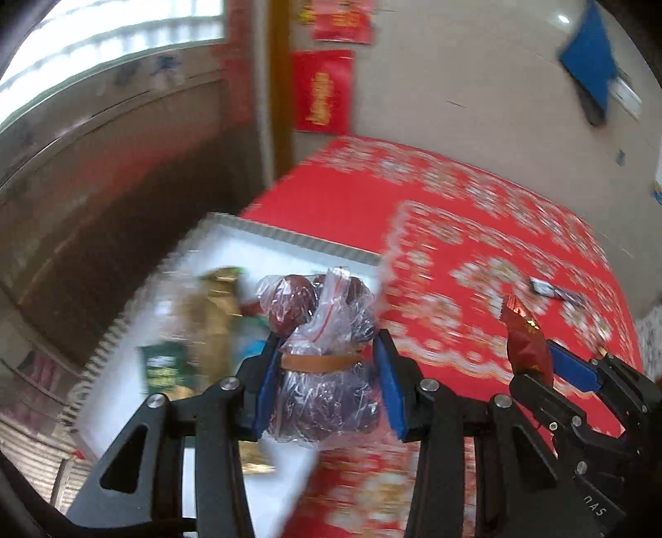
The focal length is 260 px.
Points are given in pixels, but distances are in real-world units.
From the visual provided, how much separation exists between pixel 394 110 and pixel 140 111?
59.4 cm

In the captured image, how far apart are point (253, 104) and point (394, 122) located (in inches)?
15.14

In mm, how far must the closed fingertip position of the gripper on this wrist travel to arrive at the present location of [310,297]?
33

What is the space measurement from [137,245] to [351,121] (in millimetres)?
621

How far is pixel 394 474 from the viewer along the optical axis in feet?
0.51

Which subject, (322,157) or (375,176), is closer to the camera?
(375,176)

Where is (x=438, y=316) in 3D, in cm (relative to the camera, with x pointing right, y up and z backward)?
(12.2, -4.7, -25.9)

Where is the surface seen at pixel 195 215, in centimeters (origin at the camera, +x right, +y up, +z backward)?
(-31.2, 13.7, -53.3)

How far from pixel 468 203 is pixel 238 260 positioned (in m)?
0.42

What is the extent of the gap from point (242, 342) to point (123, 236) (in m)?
0.35

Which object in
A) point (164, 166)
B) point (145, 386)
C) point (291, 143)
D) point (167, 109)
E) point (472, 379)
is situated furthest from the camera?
point (291, 143)

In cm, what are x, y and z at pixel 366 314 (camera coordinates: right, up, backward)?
(1.7, -1.8, -11.0)

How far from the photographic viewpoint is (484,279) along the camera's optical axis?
0.30 m

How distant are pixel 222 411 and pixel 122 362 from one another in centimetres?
23.8

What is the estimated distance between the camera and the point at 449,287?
0.29 meters

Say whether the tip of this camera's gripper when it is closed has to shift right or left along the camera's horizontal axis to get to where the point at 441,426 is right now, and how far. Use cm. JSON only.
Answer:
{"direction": "right", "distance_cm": 3.2}

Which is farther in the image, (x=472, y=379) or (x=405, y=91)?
(x=405, y=91)

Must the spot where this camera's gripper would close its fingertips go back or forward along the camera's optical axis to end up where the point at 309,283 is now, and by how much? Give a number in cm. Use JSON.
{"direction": "back", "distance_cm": 1.8}

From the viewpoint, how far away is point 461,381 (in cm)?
20.9

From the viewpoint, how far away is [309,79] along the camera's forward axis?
56.2 centimetres

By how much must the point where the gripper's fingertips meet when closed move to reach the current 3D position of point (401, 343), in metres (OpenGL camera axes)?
(0.072, -0.034, -0.107)

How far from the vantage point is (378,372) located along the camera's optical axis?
3.83 inches

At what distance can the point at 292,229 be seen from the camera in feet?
1.14

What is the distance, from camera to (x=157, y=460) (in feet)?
0.14

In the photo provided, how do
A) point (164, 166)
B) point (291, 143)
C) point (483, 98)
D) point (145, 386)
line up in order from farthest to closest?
point (291, 143) > point (483, 98) > point (164, 166) > point (145, 386)

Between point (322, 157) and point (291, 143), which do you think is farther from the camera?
point (291, 143)

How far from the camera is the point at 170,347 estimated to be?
184mm
